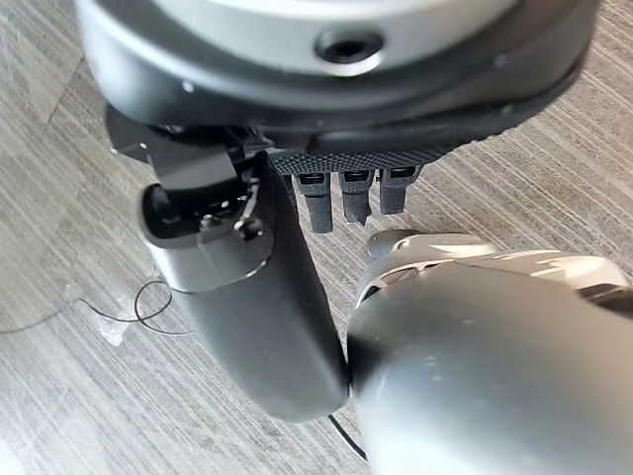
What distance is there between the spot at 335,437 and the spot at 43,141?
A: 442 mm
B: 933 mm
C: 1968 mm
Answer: B
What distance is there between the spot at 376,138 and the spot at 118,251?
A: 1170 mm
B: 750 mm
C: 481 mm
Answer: B
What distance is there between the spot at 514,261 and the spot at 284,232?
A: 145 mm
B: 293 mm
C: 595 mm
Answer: A
